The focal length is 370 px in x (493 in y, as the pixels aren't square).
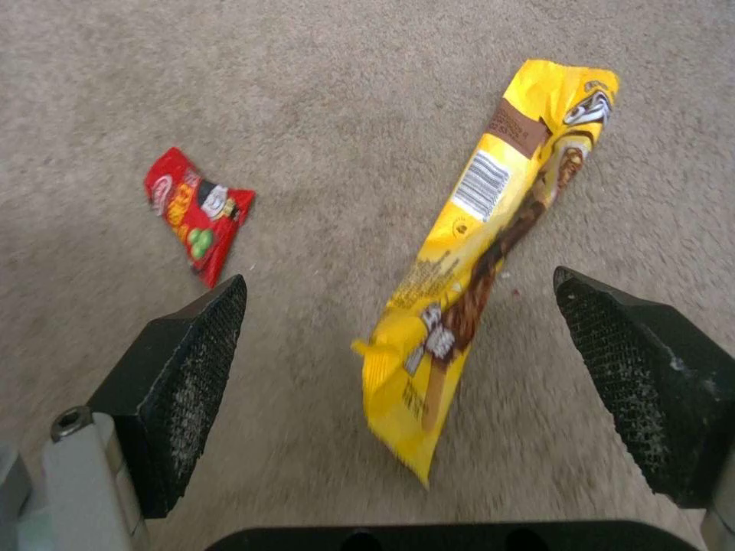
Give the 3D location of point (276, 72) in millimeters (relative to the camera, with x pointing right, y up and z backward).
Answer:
(-70, 115, -280)

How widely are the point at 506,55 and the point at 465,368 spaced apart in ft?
0.568

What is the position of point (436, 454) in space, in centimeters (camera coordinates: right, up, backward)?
(3.5, -6.9, -19.3)

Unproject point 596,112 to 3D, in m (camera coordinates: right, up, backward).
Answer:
(0.132, 0.071, -0.216)

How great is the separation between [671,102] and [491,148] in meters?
0.126

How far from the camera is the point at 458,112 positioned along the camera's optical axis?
256 millimetres

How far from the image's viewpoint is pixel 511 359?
20.5cm

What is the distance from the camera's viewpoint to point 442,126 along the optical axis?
254 mm

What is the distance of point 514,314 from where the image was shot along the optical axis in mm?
212

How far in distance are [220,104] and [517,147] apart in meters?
0.209

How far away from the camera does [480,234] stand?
0.697 ft

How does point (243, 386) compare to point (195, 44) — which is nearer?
point (243, 386)

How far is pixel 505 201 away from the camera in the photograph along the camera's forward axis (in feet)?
0.712

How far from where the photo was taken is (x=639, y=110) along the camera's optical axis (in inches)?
9.52

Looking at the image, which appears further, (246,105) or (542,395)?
(246,105)

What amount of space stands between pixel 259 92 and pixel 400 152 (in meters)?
0.112

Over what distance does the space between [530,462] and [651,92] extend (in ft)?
0.655

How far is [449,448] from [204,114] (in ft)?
0.788

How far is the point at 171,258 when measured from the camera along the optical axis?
0.794 feet

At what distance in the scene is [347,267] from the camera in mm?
231
